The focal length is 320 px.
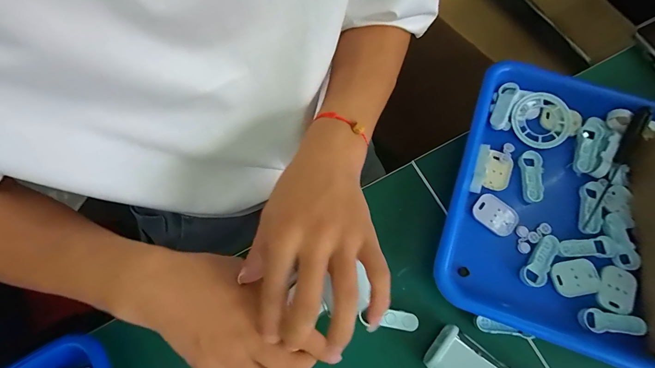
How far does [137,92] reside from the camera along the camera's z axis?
21.4 centimetres

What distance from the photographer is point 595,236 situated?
292 millimetres

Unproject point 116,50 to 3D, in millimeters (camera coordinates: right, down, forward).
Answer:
(-124, -79, 191)

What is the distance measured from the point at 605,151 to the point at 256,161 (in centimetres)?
33.0

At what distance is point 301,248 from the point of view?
20.5cm

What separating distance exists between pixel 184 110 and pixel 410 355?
16.83 inches

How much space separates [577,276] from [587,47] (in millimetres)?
512

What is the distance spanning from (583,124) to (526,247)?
14.8 centimetres

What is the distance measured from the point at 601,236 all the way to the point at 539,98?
0.474 feet

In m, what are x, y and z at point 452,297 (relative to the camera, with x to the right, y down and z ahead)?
(0.102, 0.093, 0.264)

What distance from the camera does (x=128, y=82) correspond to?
0.207m

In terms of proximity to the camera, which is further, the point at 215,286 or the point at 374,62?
the point at 374,62

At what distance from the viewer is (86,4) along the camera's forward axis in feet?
0.553

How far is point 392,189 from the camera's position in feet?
1.113

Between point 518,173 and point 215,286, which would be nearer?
point 215,286

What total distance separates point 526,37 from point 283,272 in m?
0.755

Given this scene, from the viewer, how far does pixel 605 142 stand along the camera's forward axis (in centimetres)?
31.6

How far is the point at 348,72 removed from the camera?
0.277 meters

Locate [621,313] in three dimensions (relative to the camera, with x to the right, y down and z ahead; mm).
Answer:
(249, 110, 274)

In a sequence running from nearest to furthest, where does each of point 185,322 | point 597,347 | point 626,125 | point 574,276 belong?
1. point 185,322
2. point 597,347
3. point 574,276
4. point 626,125

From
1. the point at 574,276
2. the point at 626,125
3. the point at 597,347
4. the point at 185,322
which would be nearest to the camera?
the point at 185,322

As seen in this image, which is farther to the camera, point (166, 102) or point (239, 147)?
point (239, 147)

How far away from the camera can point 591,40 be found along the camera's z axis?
586 millimetres
